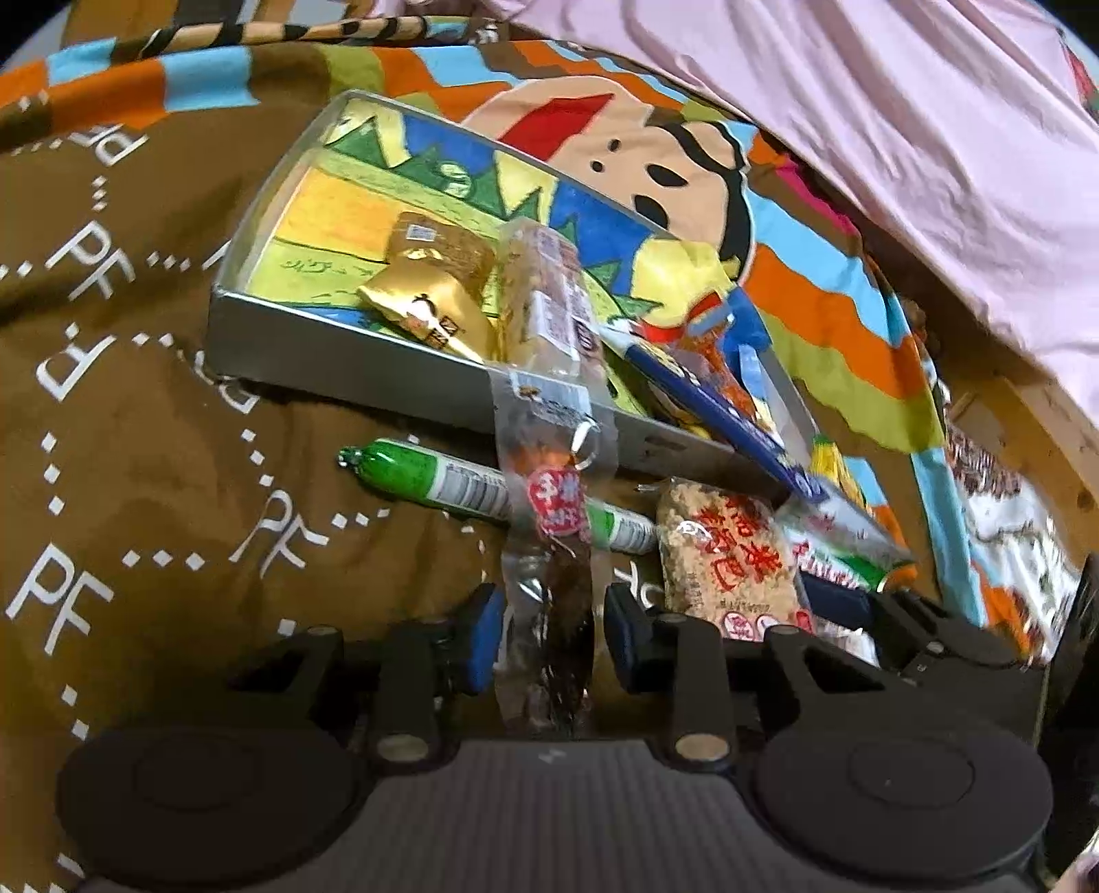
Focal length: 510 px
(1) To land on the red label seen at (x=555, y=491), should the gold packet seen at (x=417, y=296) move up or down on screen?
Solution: Down
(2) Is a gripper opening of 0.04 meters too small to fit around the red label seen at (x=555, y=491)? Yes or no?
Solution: No
